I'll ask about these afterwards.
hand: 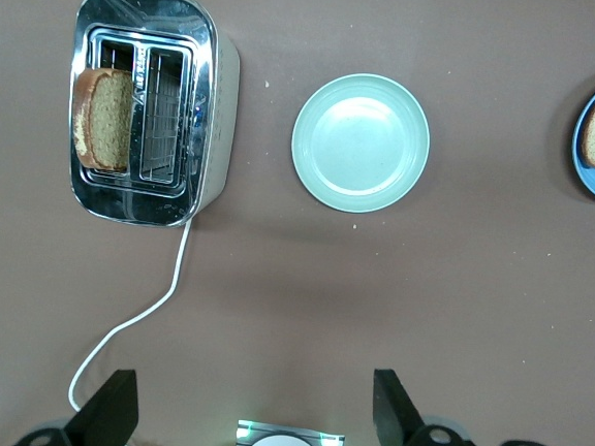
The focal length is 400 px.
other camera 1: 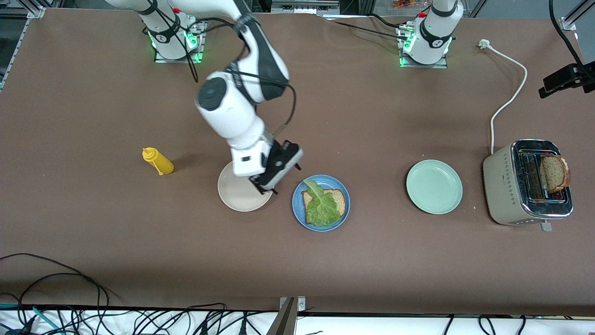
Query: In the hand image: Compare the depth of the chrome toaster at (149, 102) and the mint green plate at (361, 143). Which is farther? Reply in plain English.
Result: The mint green plate is deeper.
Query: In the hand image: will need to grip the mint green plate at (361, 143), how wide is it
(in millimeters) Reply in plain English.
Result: I'd put it at 199 millimetres.
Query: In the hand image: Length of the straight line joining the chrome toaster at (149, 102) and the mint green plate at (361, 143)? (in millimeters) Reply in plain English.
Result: About 307 millimetres, straight-line.
